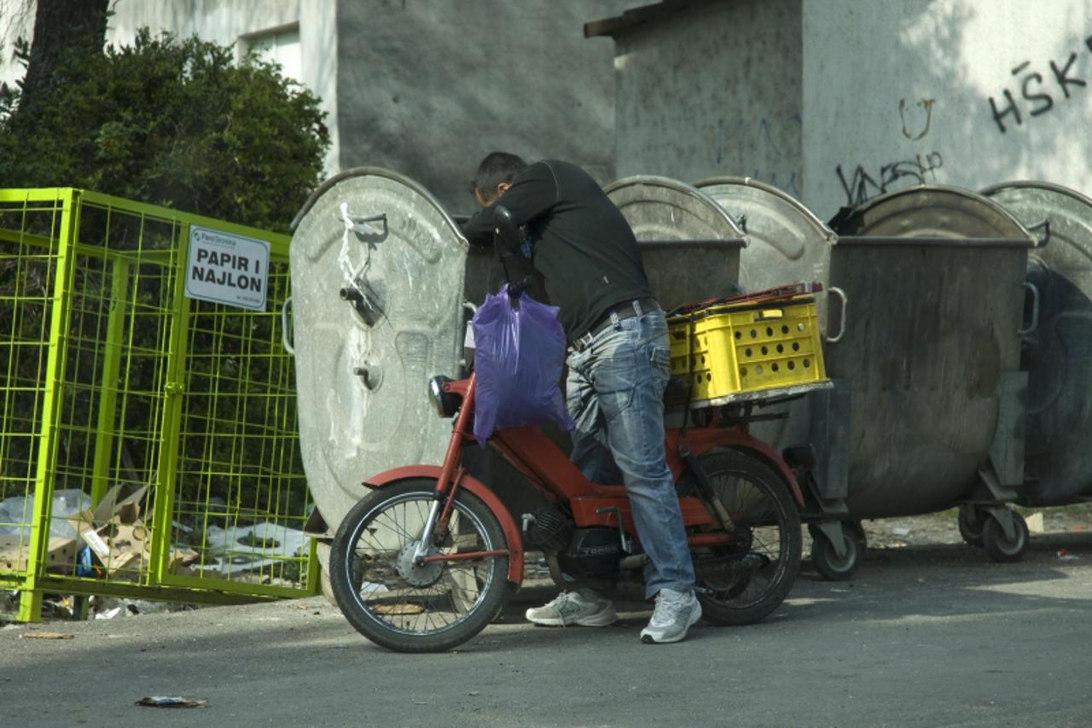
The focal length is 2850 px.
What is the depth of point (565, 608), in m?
10.609
